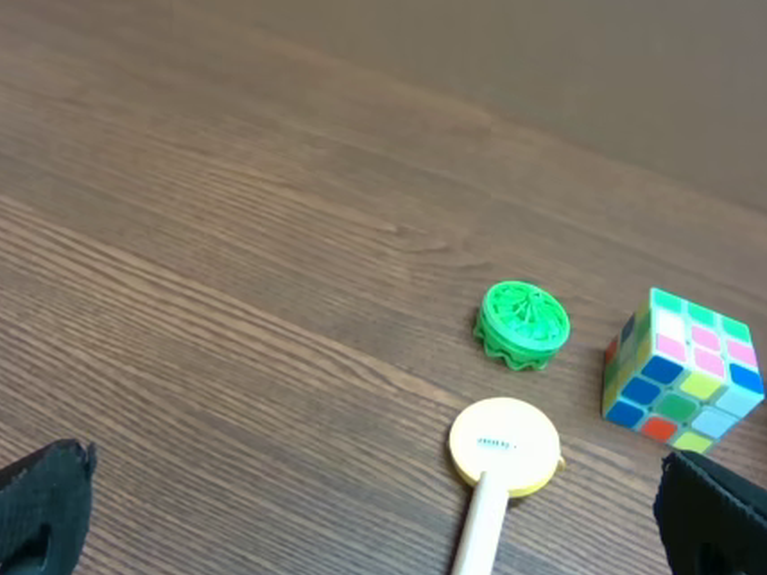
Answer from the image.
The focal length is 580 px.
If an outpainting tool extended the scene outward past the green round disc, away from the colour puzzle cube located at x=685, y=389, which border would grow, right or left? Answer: left
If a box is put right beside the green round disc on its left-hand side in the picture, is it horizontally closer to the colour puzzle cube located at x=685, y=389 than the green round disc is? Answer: no
